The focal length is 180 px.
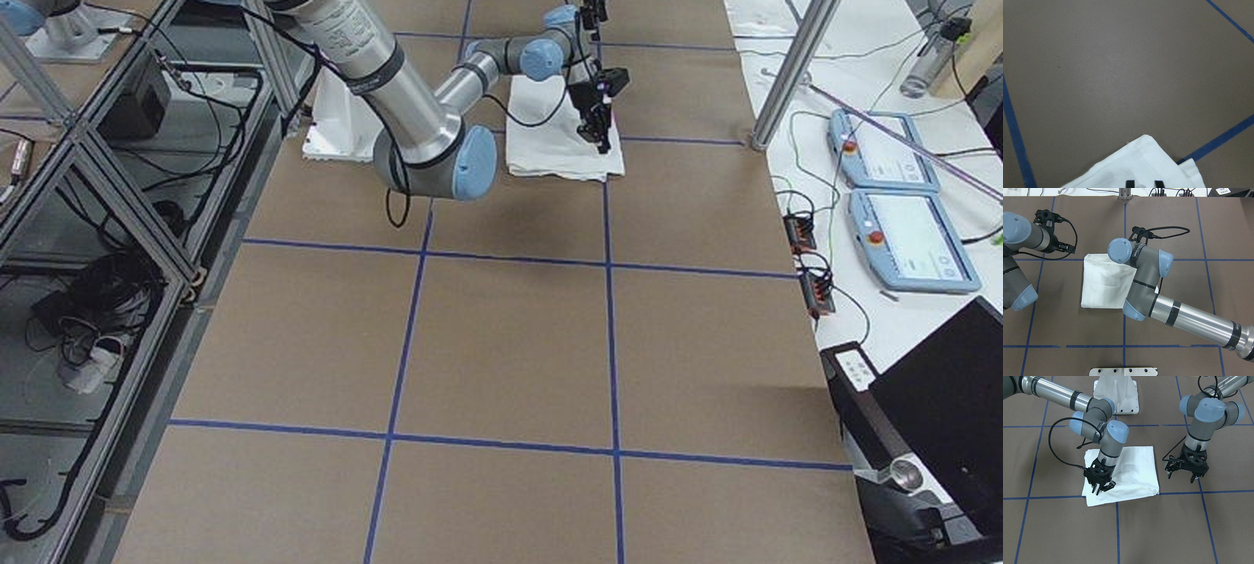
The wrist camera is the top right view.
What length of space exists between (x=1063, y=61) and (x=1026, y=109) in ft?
0.276

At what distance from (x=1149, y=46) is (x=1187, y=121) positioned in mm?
133

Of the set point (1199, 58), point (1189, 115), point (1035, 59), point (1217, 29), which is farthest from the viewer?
point (1217, 29)

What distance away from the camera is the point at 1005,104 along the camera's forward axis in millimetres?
220

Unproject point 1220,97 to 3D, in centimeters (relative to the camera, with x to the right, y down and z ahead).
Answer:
(12.8, 0.5, 25.5)

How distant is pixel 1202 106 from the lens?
0.801 ft

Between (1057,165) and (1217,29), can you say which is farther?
(1217,29)

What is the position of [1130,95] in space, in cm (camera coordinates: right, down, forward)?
(0.2, 0.3, 24.2)

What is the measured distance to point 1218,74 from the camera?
0.275 meters

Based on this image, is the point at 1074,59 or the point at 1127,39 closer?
the point at 1074,59

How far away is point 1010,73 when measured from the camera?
24.2 centimetres

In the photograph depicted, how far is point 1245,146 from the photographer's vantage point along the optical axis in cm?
22.0

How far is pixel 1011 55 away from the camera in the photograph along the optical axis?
0.257 m

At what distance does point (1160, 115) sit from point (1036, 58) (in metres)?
0.192

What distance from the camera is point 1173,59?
0.281m

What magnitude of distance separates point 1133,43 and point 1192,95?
0.124 metres

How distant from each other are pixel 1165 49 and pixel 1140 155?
17.3cm

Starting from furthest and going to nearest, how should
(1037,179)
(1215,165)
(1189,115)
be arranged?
(1189,115) > (1215,165) > (1037,179)

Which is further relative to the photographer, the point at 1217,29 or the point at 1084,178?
the point at 1217,29

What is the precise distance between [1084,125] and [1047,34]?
0.164 metres

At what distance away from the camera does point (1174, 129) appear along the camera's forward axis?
0.223 meters

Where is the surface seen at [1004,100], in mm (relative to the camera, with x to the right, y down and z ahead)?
(-153, 9, 222)

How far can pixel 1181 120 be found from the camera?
0.230m
